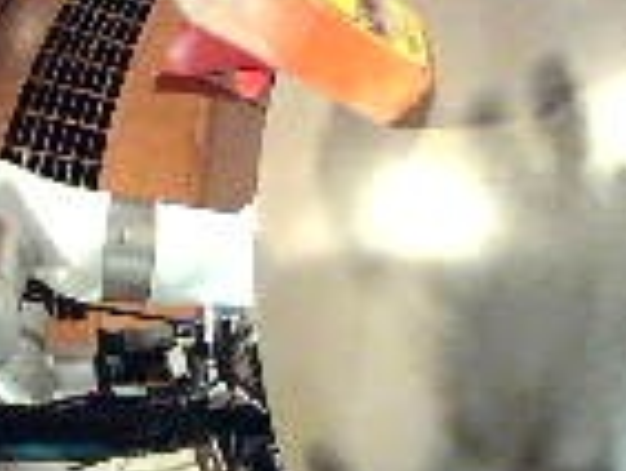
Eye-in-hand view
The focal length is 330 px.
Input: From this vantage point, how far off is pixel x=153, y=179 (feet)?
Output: 9.4 ft
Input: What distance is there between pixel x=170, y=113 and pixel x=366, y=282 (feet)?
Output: 11.0 ft
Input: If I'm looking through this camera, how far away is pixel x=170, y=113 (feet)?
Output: 9.8 ft
